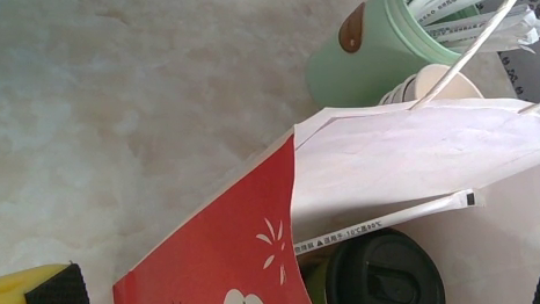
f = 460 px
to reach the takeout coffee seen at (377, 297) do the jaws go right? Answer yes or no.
Yes.
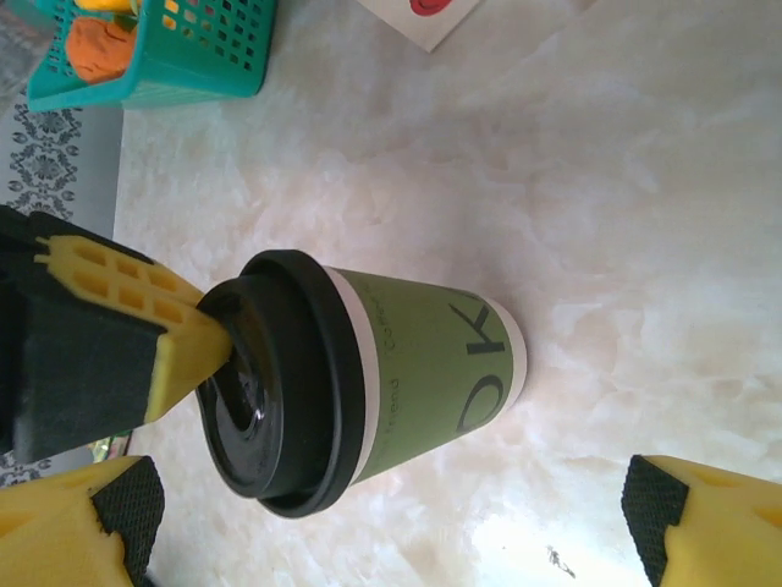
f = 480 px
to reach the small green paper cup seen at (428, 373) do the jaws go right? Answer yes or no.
Yes.
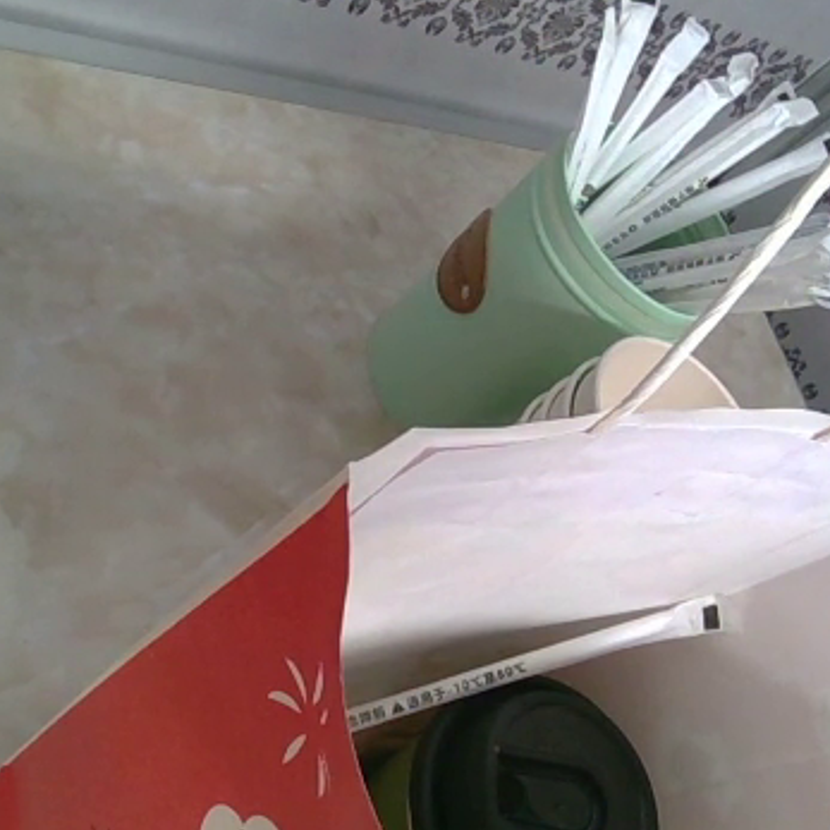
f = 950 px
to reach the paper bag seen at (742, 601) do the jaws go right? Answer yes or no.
Yes.
